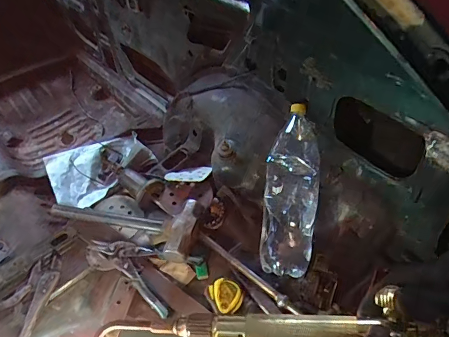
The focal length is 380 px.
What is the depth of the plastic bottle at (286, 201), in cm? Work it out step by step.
Edges: (299, 103), (284, 275)
True span across the view ≈ 34.8 cm
Span in pixels = √((299 − 284)² + (275 − 103)²) = 173 px
Distance from the camera = focal length × true span ÷ span in pixels = 380 × 34.8 ÷ 173 = 76.4 cm
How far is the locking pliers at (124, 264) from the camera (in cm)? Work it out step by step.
Edges: (86, 250), (168, 310)
True span across the view ≈ 20.2 cm
Span in pixels = √((168 − 86)² + (310 − 250)²) = 102 px
Distance from the camera = focal length × true span ÷ span in pixels = 380 × 20.2 ÷ 102 = 75.3 cm
